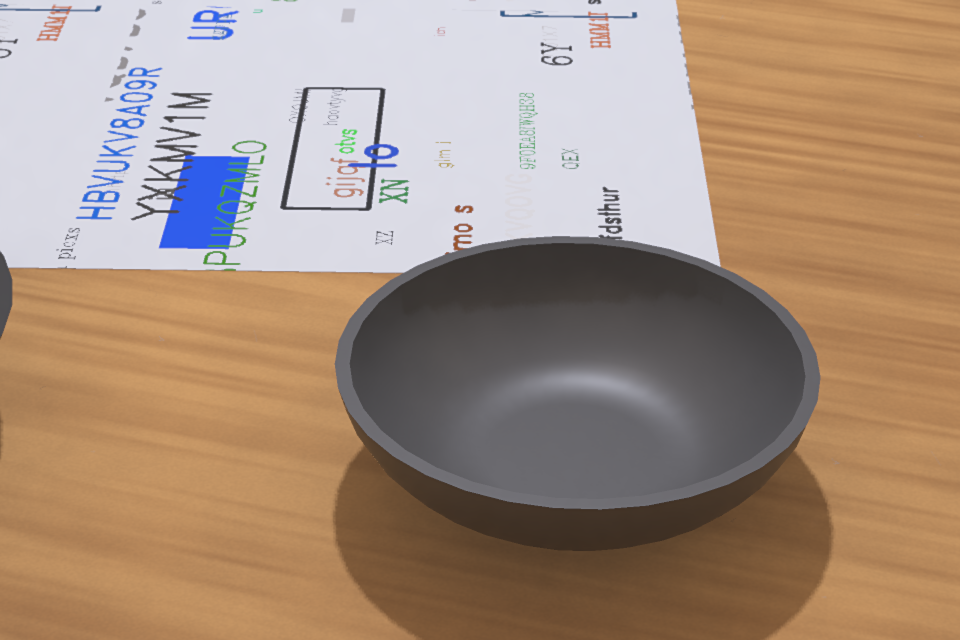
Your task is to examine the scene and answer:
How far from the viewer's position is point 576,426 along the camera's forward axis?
0.424 metres

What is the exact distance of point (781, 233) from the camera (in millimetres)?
500

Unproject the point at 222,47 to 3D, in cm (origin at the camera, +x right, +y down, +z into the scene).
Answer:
(-7.6, -8.0, 58.8)

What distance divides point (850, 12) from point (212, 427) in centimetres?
27.8

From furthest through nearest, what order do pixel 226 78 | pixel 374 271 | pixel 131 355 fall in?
pixel 226 78
pixel 374 271
pixel 131 355

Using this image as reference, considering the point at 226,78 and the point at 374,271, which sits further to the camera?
the point at 226,78

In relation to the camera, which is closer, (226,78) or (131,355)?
(131,355)

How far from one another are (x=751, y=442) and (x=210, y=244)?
0.510ft

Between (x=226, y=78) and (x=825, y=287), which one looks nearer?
(x=825, y=287)

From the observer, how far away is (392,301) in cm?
42.3

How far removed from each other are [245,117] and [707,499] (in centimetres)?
22.9

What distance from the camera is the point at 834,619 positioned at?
1.244 ft

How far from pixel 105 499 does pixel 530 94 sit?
0.207 m

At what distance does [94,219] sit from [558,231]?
0.384 feet

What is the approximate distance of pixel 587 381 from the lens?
437 millimetres

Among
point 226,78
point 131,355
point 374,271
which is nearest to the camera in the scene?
point 131,355

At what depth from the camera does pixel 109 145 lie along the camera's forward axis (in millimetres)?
537

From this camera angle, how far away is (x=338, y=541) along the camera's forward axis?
39.7cm

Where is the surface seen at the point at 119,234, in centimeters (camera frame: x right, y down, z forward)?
(-9.0, -2.1, 49.7)

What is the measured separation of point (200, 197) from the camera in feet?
1.683

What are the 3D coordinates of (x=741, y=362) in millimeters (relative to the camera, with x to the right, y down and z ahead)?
(56, 9, 424)

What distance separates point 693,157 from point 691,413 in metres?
0.126

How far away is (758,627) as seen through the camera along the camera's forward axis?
37.7cm
